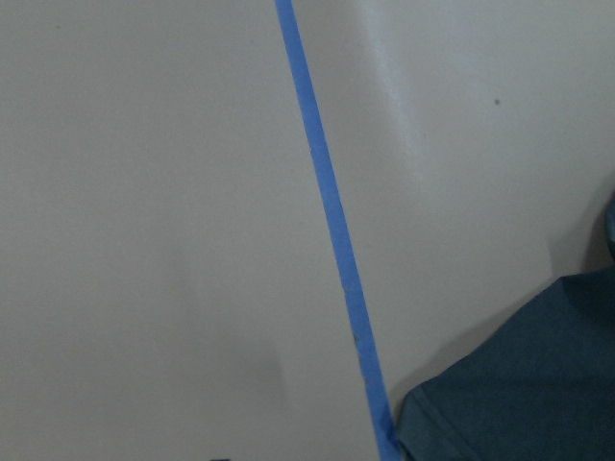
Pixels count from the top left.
Camera distance of the spot at pixel (482, 354)? Answer: 226 mm.
Is the spot at pixel (458, 23) nearer to the camera than the spot at pixel (504, 283), or the other way round? Answer: The spot at pixel (504, 283).
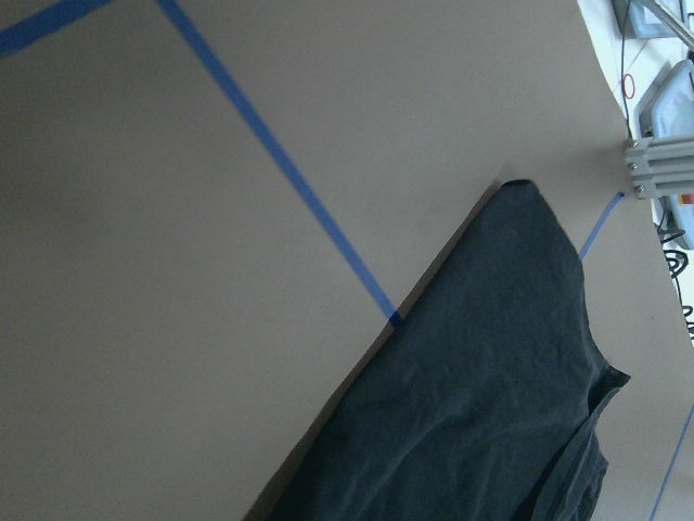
Camera distance of the spot at pixel (93, 186)? Answer: 235 mm.
Is the spot at pixel (210, 168) nearer to the camera than the spot at pixel (491, 36), or the other way round? Answer: The spot at pixel (210, 168).
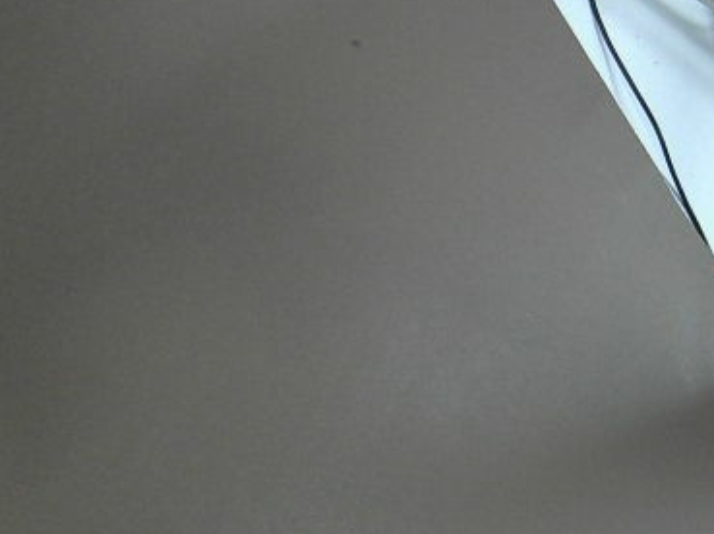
Camera distance of the spot at pixel (378, 177)? Answer: 324 mm.
Is the spot at pixel (438, 277) nearer to the camera than the spot at pixel (633, 97), or the other way round? Answer: The spot at pixel (438, 277).
